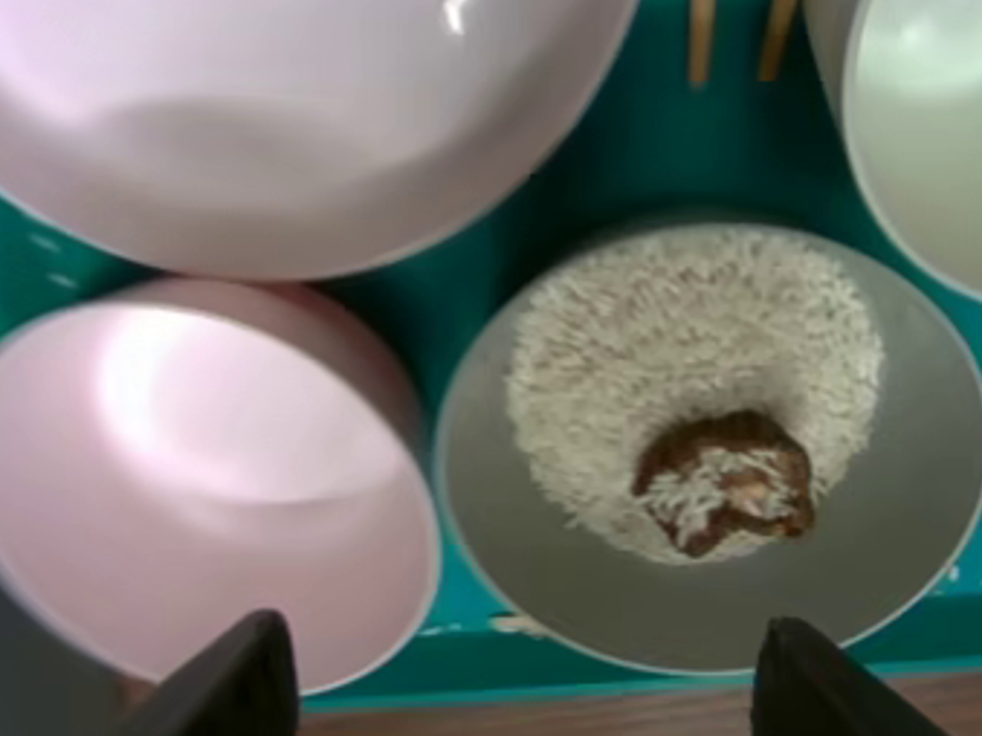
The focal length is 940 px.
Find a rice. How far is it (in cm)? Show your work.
Location: (699, 323)
Endpoints: (522, 451), (876, 333)
Apparent span = sqrt((876 - 522)^2 + (451 - 333)^2) = 373 px
Actual span: about 9.4 cm
Depth = focal length * actual span / apparent span = 940 * 9.4 / 373 = 23.7 cm
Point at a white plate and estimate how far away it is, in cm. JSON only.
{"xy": [244, 18], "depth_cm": 21.7}
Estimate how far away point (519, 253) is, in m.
0.237
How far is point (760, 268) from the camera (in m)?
0.222
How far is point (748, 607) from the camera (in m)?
0.247
